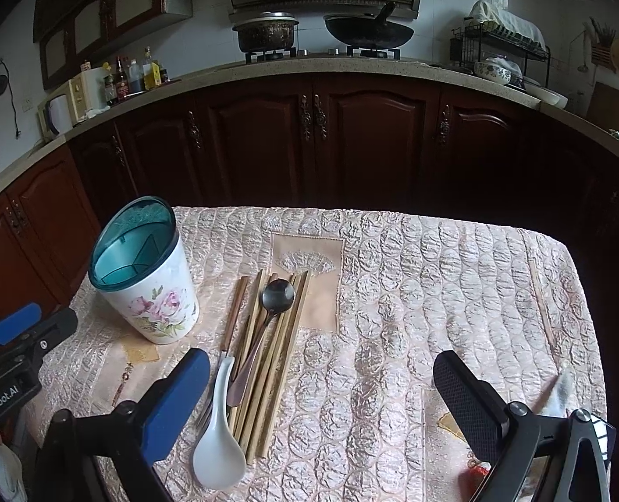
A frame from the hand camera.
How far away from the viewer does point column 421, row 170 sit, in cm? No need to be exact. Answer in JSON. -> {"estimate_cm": 85}
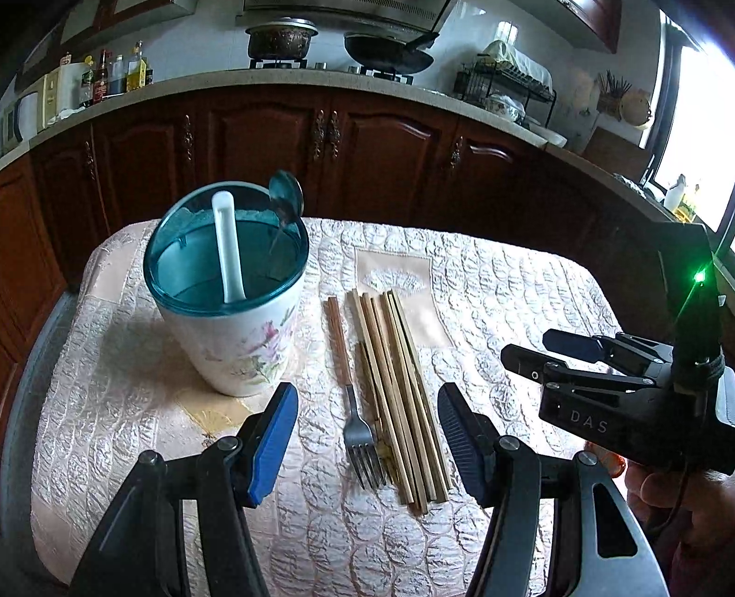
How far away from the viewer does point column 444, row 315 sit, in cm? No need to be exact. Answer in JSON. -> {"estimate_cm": 34}
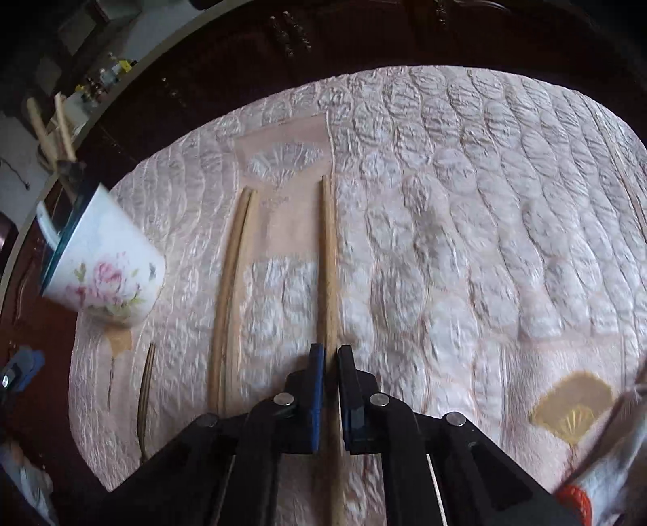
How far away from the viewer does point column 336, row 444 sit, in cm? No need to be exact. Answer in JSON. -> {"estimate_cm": 11}
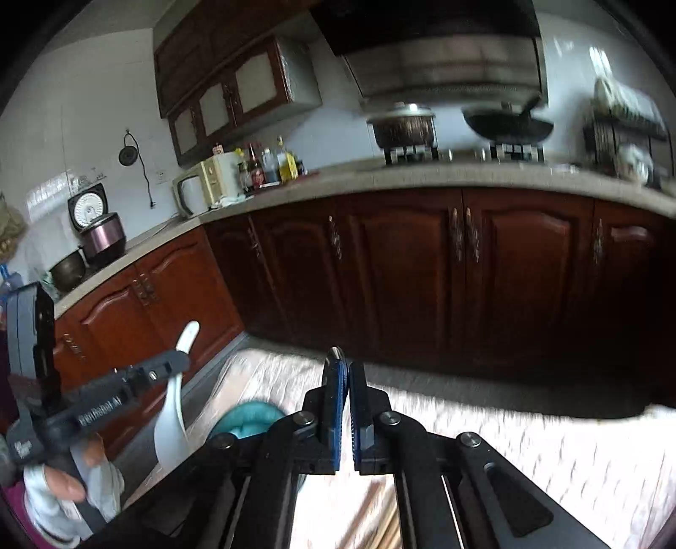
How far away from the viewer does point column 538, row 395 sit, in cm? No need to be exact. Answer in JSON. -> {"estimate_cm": 75}
